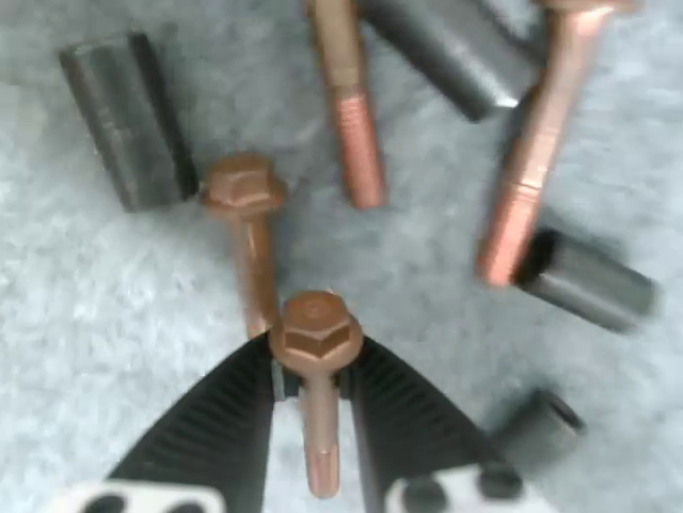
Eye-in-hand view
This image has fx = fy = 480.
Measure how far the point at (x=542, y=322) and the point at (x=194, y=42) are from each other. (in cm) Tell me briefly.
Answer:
About 12.0 centimetres, straight-line.
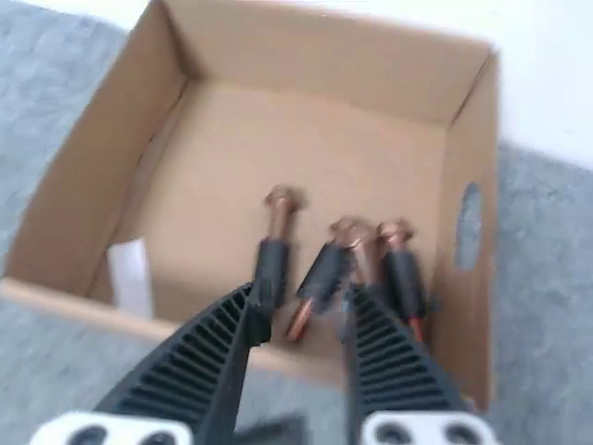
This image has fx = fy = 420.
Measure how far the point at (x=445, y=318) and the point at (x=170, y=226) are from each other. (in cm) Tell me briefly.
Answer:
About 15.7 centimetres, straight-line.
